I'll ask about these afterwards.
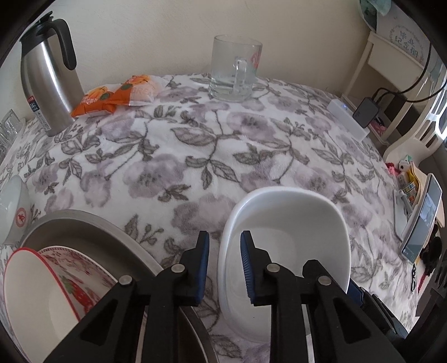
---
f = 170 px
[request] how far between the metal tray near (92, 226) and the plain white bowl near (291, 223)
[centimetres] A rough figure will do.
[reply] 17
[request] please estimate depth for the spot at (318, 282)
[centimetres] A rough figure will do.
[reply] 6
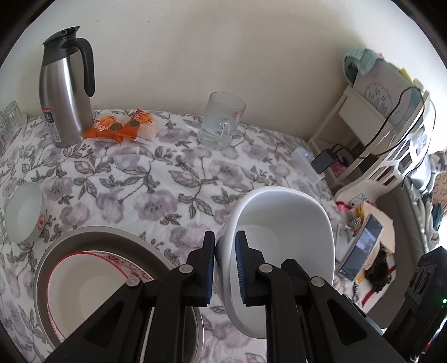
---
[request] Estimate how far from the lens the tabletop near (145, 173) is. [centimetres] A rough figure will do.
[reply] 30
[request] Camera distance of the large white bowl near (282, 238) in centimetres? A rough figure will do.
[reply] 16
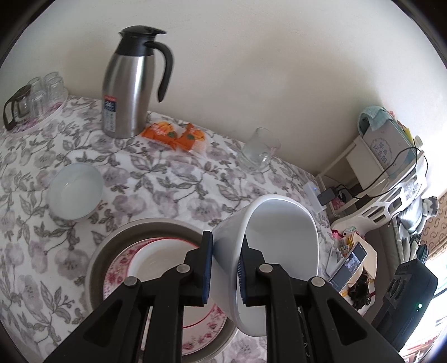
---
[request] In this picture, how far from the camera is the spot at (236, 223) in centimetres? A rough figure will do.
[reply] 11
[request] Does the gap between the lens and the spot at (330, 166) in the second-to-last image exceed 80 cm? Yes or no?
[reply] No
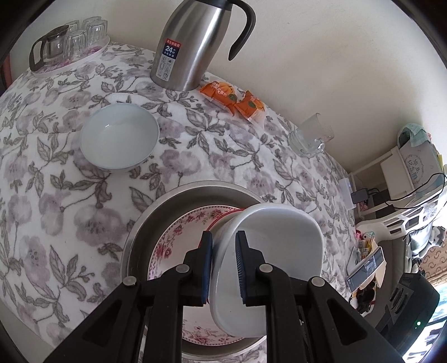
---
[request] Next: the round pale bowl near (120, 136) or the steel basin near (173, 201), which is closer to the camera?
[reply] steel basin
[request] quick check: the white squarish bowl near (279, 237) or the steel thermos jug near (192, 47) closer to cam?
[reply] white squarish bowl
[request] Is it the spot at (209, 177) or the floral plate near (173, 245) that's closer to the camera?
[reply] floral plate near (173, 245)
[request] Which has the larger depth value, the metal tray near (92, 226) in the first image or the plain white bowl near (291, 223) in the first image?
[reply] plain white bowl
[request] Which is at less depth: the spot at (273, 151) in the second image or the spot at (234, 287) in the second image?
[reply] spot at (234, 287) in the second image
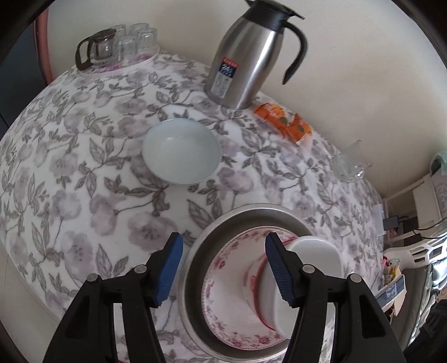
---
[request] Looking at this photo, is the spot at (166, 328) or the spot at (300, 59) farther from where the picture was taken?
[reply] spot at (300, 59)
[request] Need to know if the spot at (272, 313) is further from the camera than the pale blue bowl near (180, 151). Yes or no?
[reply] No
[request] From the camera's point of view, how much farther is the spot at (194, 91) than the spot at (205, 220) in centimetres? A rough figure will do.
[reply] 10
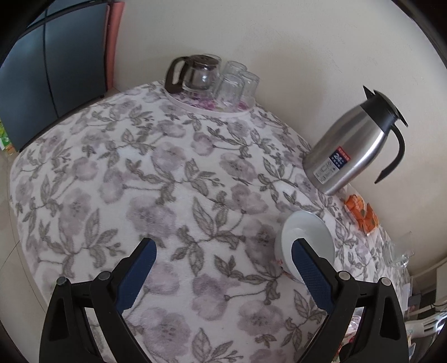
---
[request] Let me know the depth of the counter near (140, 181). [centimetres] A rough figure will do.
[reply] 24
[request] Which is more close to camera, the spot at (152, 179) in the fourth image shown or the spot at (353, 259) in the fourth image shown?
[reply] spot at (152, 179) in the fourth image shown
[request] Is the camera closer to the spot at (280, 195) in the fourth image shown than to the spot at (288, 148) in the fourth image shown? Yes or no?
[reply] Yes
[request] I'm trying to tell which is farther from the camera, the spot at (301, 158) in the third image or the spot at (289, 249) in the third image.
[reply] spot at (301, 158) in the third image
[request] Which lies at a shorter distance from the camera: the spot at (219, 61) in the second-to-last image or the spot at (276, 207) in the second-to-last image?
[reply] spot at (276, 207) in the second-to-last image
